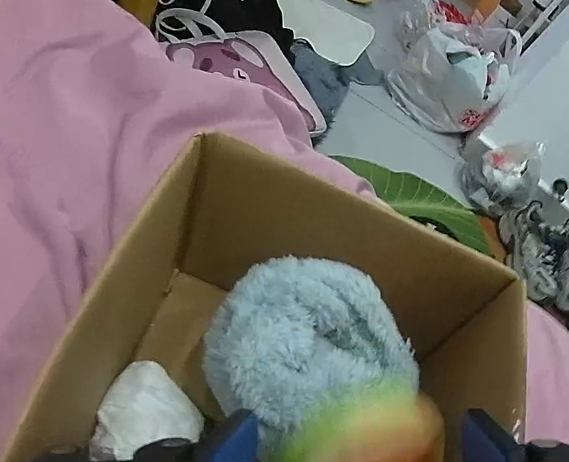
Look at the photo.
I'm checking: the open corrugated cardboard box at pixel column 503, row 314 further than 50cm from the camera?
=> No.
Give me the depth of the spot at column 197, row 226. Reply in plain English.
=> 23.9cm from the camera.
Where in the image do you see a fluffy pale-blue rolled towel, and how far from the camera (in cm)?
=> column 299, row 341, 18.4cm
